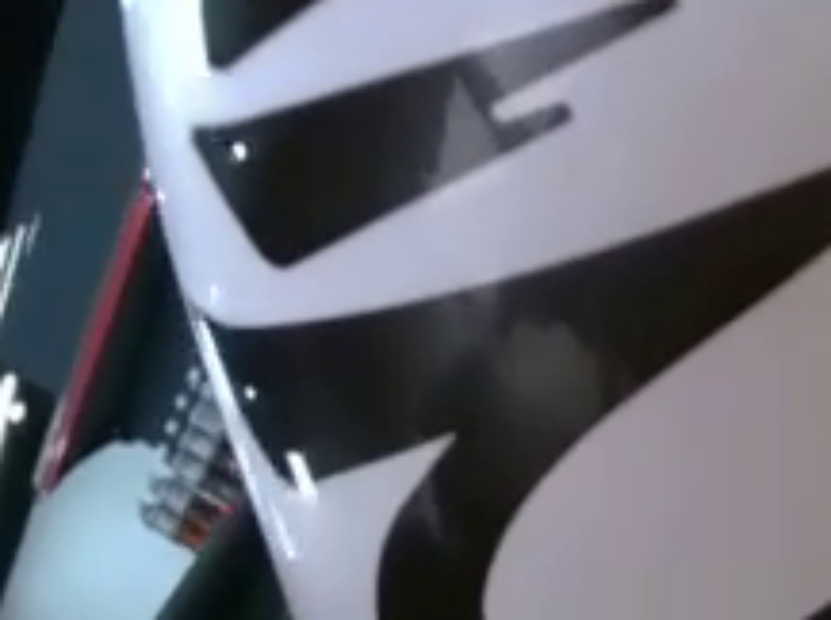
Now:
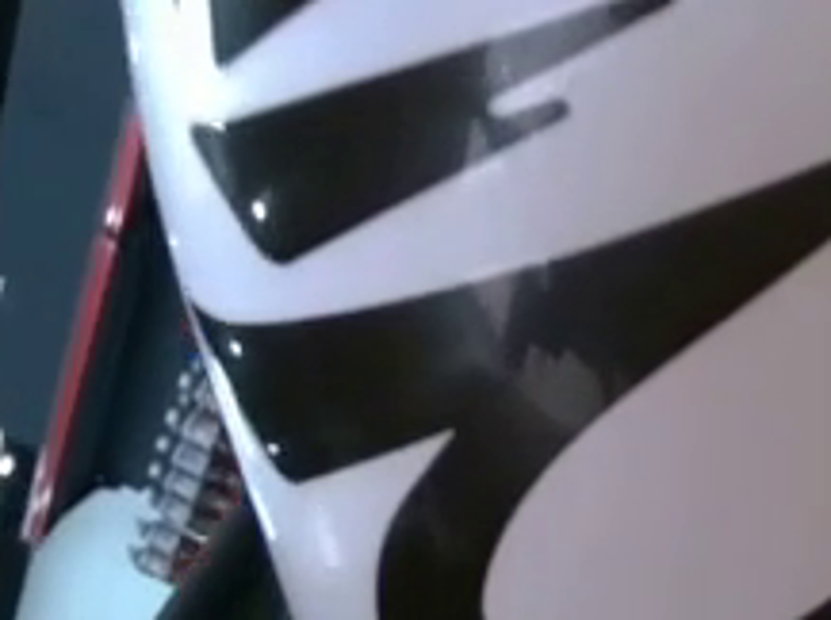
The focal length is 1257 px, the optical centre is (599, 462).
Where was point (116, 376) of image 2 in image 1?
[141, 331]
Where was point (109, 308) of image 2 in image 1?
[140, 262]
